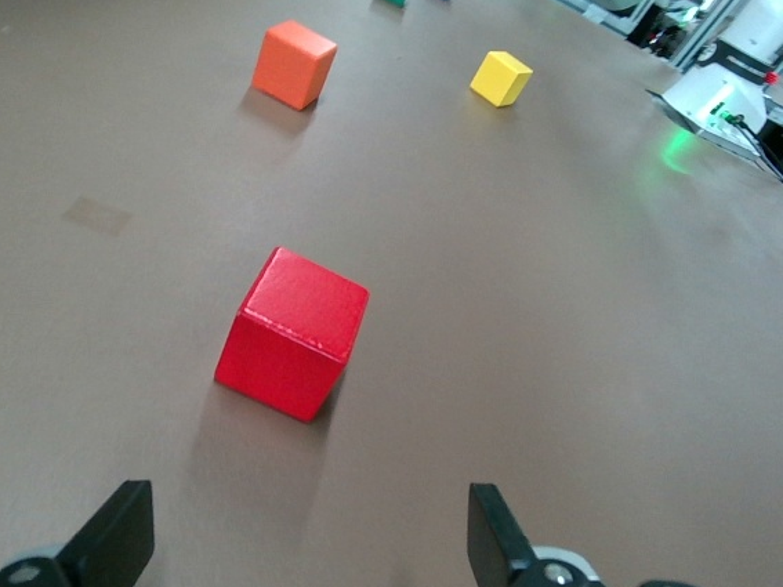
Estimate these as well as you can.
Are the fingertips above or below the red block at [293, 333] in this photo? below
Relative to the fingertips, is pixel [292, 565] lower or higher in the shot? lower
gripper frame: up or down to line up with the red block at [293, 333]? up
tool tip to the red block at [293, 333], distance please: 7.0 cm
